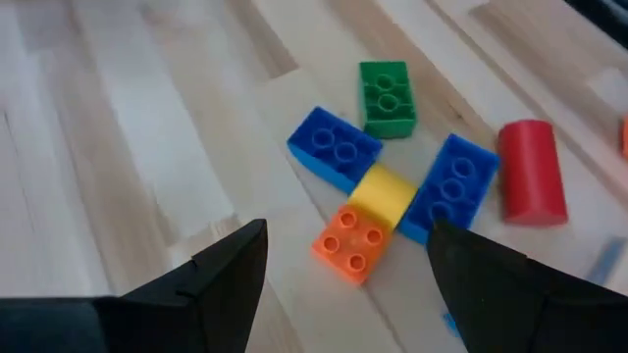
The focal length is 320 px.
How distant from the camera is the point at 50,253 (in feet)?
0.595

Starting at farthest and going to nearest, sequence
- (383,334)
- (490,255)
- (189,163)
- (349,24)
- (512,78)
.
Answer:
1. (349,24)
2. (512,78)
3. (189,163)
4. (383,334)
5. (490,255)

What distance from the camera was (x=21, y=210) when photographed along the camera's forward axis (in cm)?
19.2

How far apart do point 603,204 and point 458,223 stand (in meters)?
0.107

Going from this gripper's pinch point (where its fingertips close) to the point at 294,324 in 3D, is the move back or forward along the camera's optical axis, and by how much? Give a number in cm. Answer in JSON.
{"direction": "forward", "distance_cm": 5.8}

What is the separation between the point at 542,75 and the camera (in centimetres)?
23.6

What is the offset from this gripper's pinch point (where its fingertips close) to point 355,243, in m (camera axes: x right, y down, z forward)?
(0.010, 0.014, 0.056)

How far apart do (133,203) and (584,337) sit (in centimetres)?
21.2

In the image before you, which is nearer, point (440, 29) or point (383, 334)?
point (383, 334)

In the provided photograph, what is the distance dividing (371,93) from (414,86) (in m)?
0.044

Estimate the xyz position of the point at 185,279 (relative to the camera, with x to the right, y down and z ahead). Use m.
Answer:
(-0.027, 0.021, 0.064)

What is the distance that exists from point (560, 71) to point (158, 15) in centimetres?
32.0

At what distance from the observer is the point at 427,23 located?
25.7cm

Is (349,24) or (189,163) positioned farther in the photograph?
(349,24)

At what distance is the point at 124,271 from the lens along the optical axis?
0.178 metres

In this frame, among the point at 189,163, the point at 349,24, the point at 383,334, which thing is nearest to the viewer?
the point at 383,334

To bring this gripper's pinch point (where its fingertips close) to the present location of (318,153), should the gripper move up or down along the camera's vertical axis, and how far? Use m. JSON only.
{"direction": "up", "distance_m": 0.034}

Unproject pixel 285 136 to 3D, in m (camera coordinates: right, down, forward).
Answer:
(-0.021, -0.029, 0.214)

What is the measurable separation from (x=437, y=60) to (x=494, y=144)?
0.079 metres

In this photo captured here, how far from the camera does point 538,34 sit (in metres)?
0.253

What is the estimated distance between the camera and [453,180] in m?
0.176

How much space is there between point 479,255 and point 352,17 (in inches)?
9.35

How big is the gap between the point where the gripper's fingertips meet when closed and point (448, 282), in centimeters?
3.5

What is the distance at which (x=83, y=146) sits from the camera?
0.688ft

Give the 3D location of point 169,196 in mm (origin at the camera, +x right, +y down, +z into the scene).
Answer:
(-91, 11, 196)

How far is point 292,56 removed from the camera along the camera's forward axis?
9.53 inches
